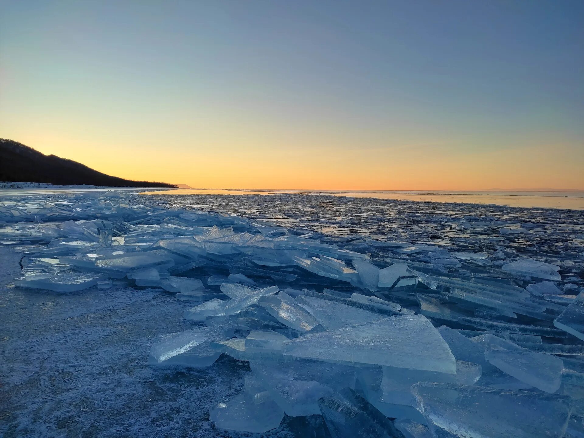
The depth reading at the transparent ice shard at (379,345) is 1.3 m.
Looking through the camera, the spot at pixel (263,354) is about 1.4 m away.
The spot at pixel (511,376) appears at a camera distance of 1.3 m.
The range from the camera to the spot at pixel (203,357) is 1.5 m.
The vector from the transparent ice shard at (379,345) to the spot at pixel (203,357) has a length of 0.7 m.
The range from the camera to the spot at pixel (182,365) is 1.5 m.
